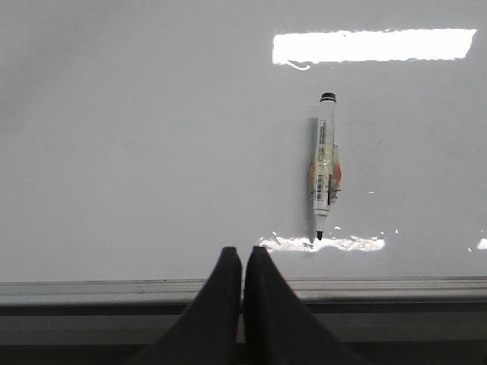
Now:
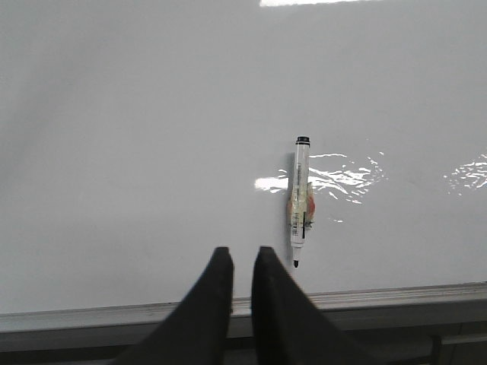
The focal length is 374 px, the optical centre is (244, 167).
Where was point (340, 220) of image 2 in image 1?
[371, 191]
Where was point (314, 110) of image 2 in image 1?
[340, 73]
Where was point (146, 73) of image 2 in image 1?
[160, 29]
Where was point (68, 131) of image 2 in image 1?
[69, 81]
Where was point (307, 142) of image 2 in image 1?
[333, 98]
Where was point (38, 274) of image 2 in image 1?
[13, 235]
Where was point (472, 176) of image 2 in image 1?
out of view
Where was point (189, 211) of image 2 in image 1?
[196, 173]
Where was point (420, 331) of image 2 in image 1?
[466, 347]
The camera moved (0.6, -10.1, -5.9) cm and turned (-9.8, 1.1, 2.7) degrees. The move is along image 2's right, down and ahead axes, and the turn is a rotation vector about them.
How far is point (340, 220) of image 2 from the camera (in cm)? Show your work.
Match in image 1: (371, 191)
Lens distortion: small
Without the rotation = (371, 191) rotated by (9.8, -1.1, -2.7) degrees = (363, 121)
Parallax in y = 121 - 220 = -99 px
Pixels from centre = 121 - 167 = -46 px
Depth = (focal length * move down - pixels from centre * move ahead) / parallax = (374 * (-10.1) - (-46) * (-5.9)) / (-99) = (-3777.4 - 271.4) / (-99) = -4048.8 / (-99) = 40.9 cm
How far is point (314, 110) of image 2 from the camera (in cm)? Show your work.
Match in image 1: (340, 73)
Lens distortion: small
Without the rotation = (340, 73) rotated by (9.8, -1.1, -2.7) degrees = (332, -3)
Parallax in y = -3 - 110 = -113 px
Pixels from centre = -3 - 167 = -170 px
Depth = (focal length * move down - pixels from centre * move ahead) / parallax = (374 * (-10.1) - (-170) * (-5.9)) / (-113) = (-3777.4 - 1003) / (-113) = -4780.4 / (-113) = 42.3 cm
